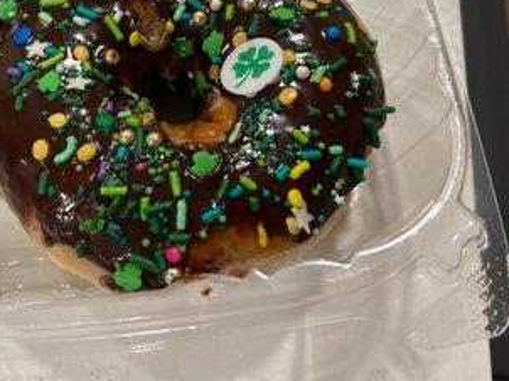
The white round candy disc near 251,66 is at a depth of 34 centimeters.
